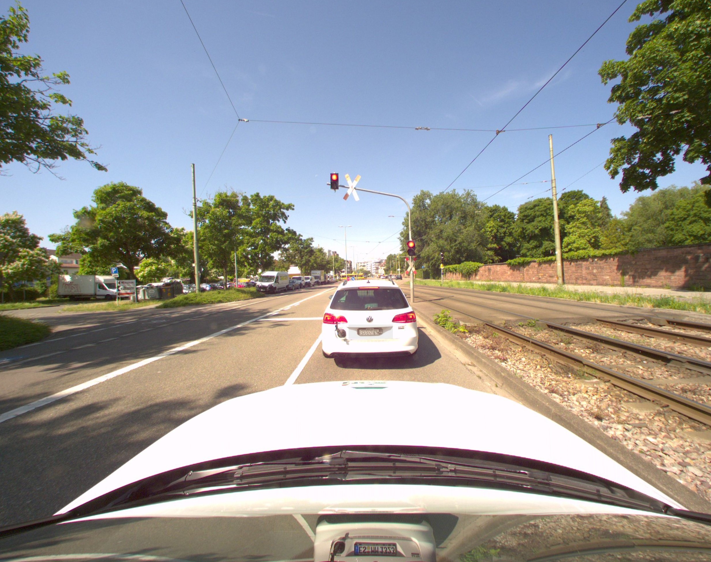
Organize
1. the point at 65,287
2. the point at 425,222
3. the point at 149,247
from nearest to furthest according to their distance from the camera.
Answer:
the point at 149,247, the point at 65,287, the point at 425,222

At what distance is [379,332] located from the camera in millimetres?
4802

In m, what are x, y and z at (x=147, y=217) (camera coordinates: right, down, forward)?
(-16.14, -4.86, 21.97)

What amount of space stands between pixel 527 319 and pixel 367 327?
18.1 ft

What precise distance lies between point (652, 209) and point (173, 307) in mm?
85983

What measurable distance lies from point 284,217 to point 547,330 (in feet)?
107

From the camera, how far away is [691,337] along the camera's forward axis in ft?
17.7

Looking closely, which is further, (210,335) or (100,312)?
(100,312)

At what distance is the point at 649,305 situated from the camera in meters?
8.58

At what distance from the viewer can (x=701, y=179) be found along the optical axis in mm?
10403

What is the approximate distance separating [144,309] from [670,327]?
25344mm

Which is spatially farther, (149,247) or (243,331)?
(149,247)

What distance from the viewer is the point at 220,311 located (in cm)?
1413

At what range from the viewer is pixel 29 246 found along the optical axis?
1184 inches

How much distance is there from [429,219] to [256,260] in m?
33.4

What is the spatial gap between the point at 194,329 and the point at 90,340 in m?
2.77

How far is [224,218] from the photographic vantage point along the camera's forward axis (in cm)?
2421

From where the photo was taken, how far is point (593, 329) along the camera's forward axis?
22.5 feet

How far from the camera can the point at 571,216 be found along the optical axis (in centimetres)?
7813

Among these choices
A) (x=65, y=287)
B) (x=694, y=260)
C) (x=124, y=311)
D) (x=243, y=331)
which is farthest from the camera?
(x=65, y=287)

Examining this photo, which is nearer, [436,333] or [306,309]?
[436,333]

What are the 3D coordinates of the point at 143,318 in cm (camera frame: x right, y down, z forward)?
(-987, 172, 1332)

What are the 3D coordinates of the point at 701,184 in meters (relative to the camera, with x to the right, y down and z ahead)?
(13.39, -3.70, 10.52)
